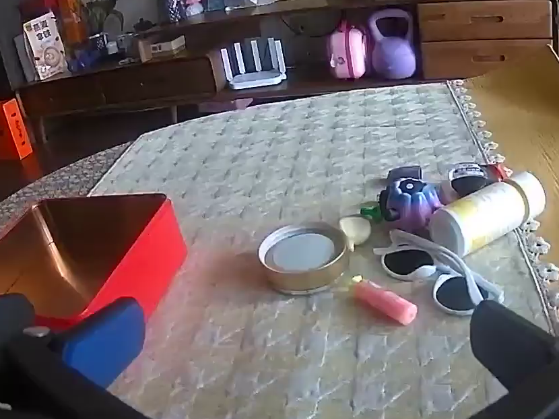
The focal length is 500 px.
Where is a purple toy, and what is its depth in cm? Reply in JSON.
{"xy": [408, 202], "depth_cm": 42.9}
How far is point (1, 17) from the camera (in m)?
2.118
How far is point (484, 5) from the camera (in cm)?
162.2
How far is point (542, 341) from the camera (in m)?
0.090
